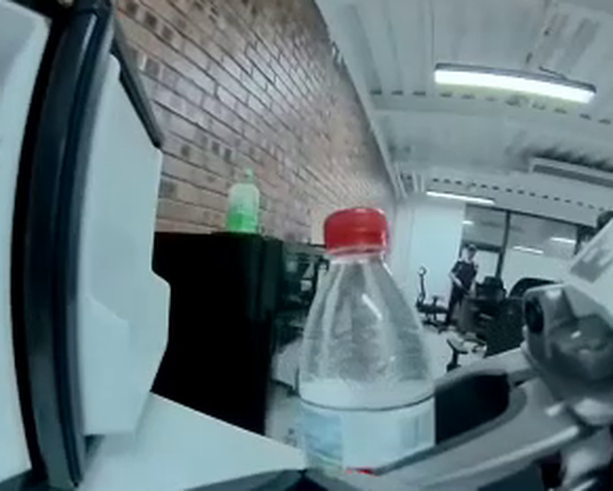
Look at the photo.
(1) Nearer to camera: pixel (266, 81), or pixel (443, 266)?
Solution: pixel (266, 81)
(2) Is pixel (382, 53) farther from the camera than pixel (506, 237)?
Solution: no
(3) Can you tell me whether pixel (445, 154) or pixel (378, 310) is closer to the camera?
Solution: pixel (378, 310)
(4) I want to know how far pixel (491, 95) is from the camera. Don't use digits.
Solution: two hundred ninety-six centimetres
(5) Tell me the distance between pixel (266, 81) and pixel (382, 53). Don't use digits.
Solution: one hundred ninety-five centimetres
